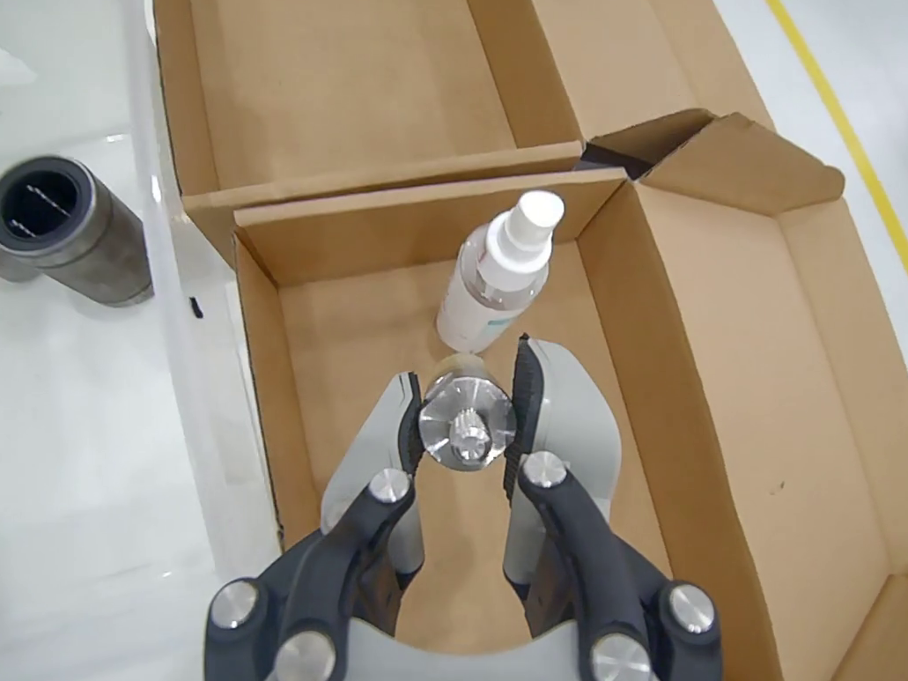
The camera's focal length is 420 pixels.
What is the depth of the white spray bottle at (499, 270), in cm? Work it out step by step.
Real size ≈ 3.9 cm
Edge pixels: (457, 256), (543, 285)
Size in the image = √((543 − 457)² + (285 − 256)²) = 91 px
Depth = focal length × real size / size in the image = 420 × 3.9 / 91 = 18.0 cm
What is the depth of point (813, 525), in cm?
25.4
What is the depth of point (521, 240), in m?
0.147
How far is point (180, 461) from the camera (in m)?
0.232
